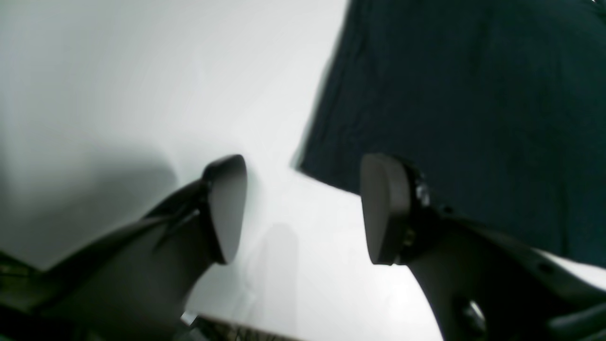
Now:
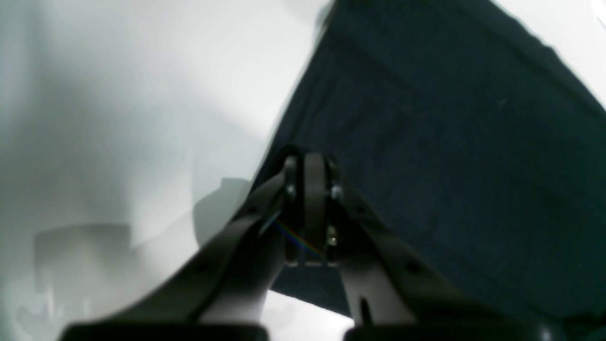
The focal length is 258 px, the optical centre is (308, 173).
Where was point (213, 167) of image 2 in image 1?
[308, 26]
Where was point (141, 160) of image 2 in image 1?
[257, 22]
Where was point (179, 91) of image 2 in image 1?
out of view
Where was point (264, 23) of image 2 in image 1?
out of view
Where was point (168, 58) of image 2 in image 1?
out of view
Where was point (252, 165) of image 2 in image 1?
[336, 24]
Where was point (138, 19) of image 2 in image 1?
out of view
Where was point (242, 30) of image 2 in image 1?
out of view
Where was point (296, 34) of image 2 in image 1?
out of view
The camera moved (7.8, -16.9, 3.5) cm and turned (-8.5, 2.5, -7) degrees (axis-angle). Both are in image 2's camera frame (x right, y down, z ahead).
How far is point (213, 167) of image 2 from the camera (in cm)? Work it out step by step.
Match in image 1: (308, 26)
Lens distortion: small
With the camera's turn undone = (308, 26) rotated by (8.5, -2.5, 7) degrees = (318, -29)
Parallax in y = -29 − 167 = -196 px
Pixels from centre = -29 − 173 = -202 px
Depth = (focal length × move down − pixels from centre × move ahead) / parallax = (258 × (-16.9) − (-202) × 3.5) / (-196) = (-4360.2 − (-707)) / (-196) = -3653.2 / (-196) = 18.6 cm
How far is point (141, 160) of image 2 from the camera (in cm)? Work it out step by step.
Match in image 1: (257, 22)
Lens distortion: small
With the camera's turn undone = (257, 22) rotated by (8.5, -2.5, 7) degrees = (263, -43)
Parallax in y = -43 − 160 = -203 px
Pixels from centre = -43 − 173 = -216 px
Depth = (focal length × move down − pixels from centre × move ahead) / parallax = (258 × (-16.9) − (-216) × 3.5) / (-203) = (-4360.2 − (-756)) / (-203) = -3604.2 / (-203) = 17.8 cm
